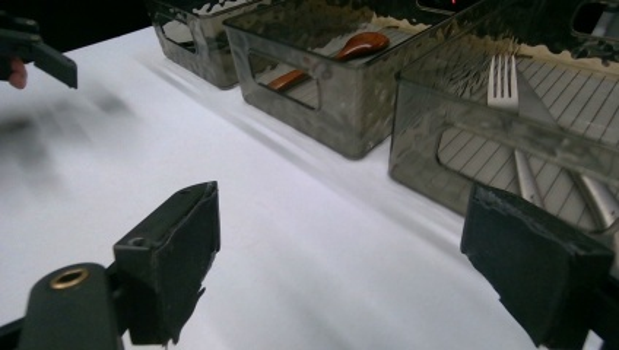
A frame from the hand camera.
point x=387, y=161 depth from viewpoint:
24 cm
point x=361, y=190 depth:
22 cm
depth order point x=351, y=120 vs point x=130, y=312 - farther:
point x=351, y=120
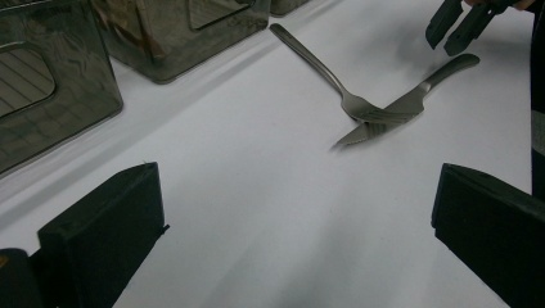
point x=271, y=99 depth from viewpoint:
22 cm
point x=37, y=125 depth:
15 cm
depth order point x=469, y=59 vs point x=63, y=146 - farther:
point x=469, y=59
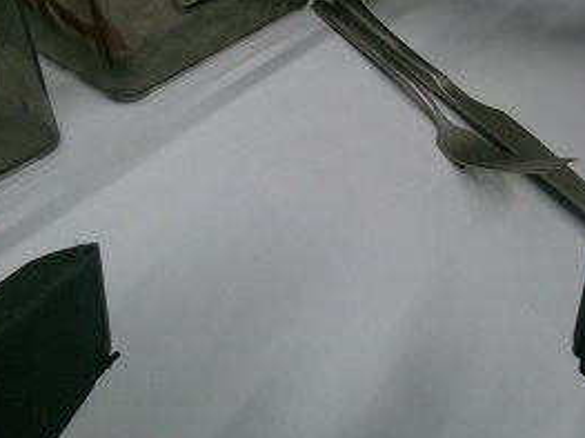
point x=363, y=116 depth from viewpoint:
23 cm
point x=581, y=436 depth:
14 cm
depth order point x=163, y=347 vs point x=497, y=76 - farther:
point x=497, y=76
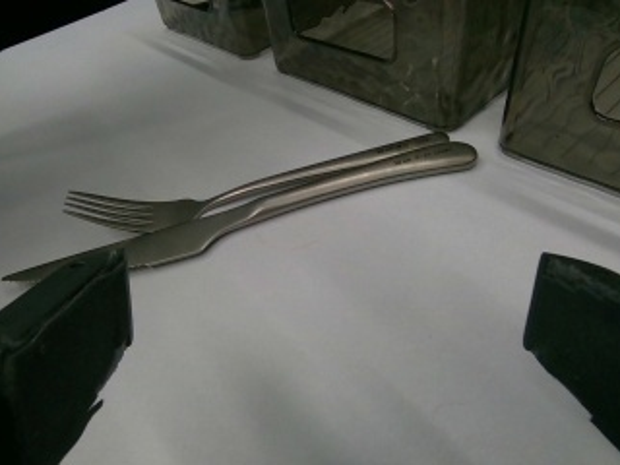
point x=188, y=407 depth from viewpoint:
14 cm
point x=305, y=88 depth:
28 cm
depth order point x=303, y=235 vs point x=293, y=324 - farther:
point x=303, y=235
